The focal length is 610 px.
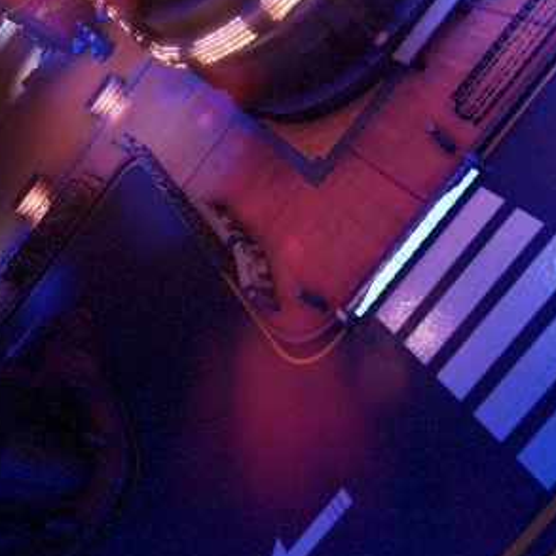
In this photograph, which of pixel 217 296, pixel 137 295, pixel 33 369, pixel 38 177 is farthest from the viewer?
pixel 38 177

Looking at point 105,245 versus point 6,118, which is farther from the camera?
point 6,118

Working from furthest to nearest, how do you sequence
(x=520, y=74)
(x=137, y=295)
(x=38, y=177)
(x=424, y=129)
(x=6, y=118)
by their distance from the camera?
(x=6, y=118) > (x=38, y=177) > (x=137, y=295) > (x=424, y=129) > (x=520, y=74)

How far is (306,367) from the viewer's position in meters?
15.4

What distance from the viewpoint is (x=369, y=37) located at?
51.5 feet

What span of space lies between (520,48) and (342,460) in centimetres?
1026

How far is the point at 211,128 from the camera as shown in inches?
849

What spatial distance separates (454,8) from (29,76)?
2925cm

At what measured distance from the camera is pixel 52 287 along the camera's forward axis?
25447 mm

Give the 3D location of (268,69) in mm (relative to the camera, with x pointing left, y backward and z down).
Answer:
(271, -15988, -5768)

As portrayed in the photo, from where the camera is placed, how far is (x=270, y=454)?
49.9 feet

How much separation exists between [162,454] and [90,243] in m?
10.5

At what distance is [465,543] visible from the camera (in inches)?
465

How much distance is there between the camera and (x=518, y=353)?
12.2m

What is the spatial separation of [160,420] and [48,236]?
12.0 meters

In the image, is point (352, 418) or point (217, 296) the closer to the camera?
point (352, 418)

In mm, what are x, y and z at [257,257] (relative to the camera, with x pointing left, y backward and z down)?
(614, -16947, -671)

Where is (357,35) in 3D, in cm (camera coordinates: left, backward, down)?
(-218, -1591, -668)

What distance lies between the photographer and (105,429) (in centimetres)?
1932

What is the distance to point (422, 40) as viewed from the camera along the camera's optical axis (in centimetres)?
1520

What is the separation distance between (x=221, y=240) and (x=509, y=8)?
10.3 metres

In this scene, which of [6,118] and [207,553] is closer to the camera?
[207,553]

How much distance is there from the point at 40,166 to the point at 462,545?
88.4ft
